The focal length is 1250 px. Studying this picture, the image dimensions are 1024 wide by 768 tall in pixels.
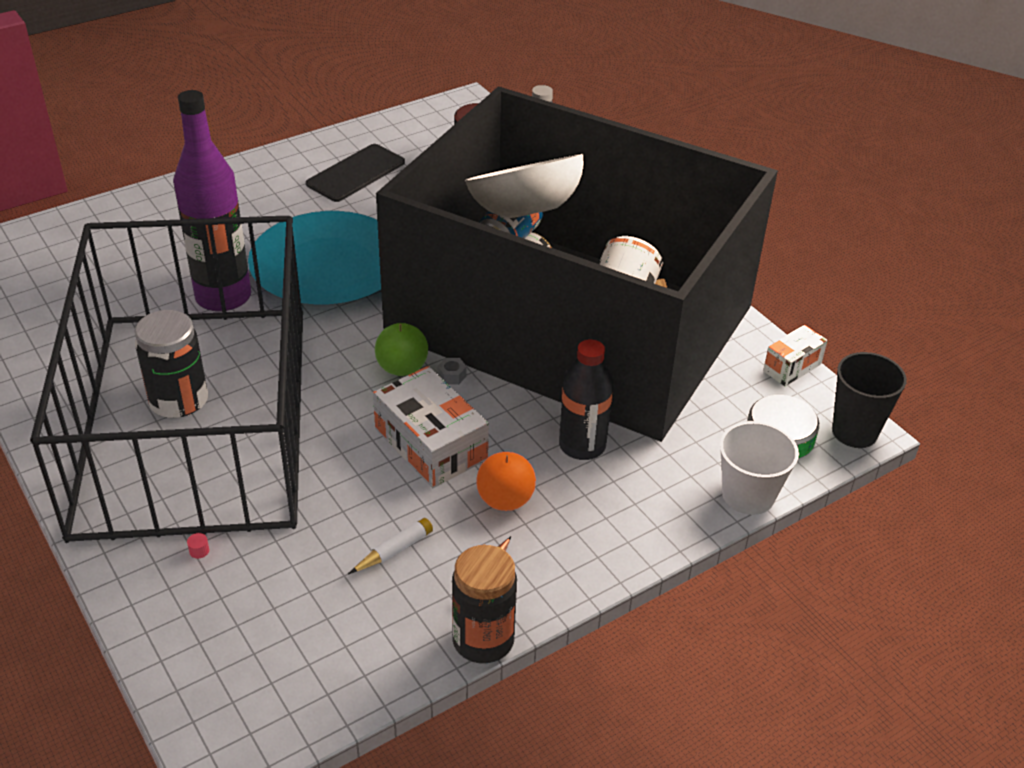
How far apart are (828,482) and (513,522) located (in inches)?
14.84

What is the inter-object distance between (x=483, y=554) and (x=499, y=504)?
175 millimetres

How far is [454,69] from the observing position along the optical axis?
398.9cm

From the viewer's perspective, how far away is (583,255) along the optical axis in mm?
1778

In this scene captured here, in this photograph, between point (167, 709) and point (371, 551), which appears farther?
point (371, 551)

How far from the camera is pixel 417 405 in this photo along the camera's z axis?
57.30 inches

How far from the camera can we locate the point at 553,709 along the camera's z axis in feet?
7.42

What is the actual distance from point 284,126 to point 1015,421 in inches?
86.14

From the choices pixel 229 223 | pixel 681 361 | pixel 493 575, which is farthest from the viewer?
pixel 229 223

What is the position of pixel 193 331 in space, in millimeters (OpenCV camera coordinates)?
(-375, -62, 1470)

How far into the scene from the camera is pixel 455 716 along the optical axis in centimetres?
224.6

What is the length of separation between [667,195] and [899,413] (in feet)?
4.68

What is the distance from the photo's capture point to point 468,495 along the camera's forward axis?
1.44 m

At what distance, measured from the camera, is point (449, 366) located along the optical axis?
5.212 feet

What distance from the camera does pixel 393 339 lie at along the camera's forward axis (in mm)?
1546

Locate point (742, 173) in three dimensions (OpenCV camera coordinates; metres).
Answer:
(0.290, -0.265, 1.573)

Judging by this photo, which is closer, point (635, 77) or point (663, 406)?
point (663, 406)
